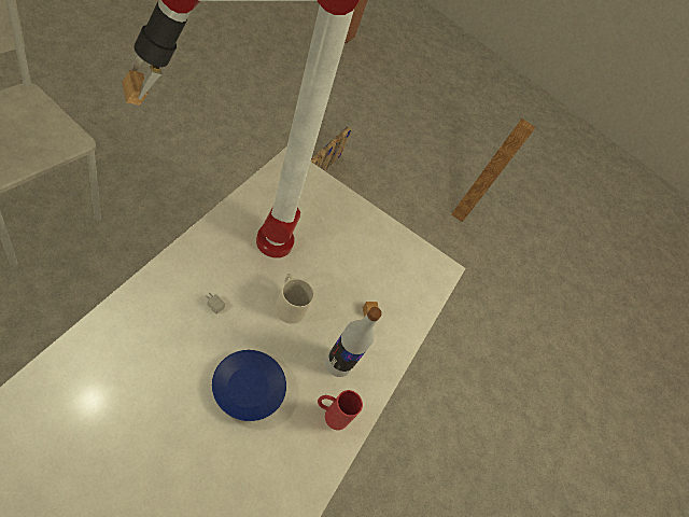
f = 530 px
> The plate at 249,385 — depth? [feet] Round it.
~4 feet
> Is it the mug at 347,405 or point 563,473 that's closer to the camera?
The mug at 347,405
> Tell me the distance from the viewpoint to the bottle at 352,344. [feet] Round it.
~4 feet
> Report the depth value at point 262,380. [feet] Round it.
~4 feet
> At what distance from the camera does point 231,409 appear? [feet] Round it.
~4 feet
